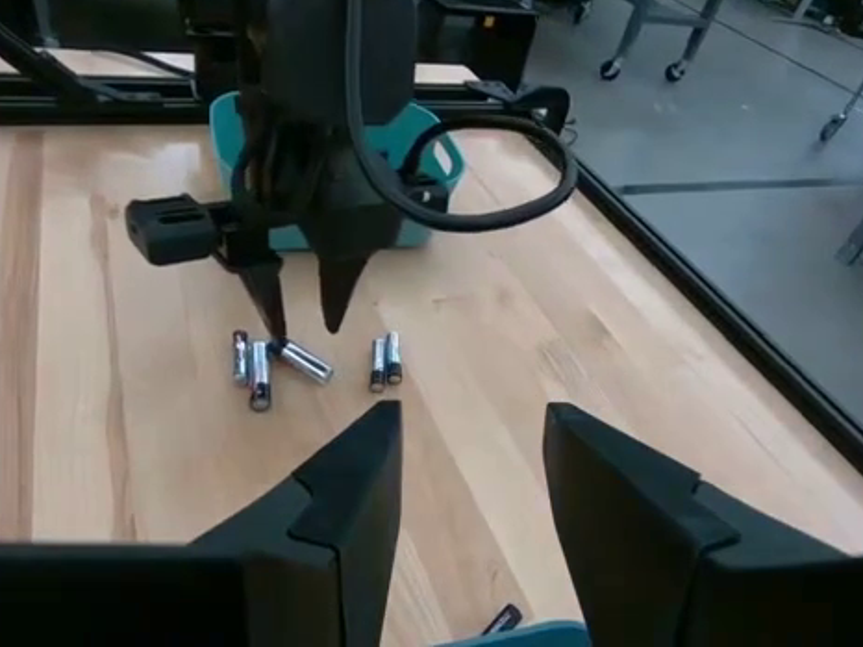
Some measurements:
[request] Should a person facing the camera turn left to look at the small battery @ column 262, row 371?
[reply] no
[request] Which half of the photo should I crop off to remove the small battery @ column 262, row 371, left or right?
[reply] left
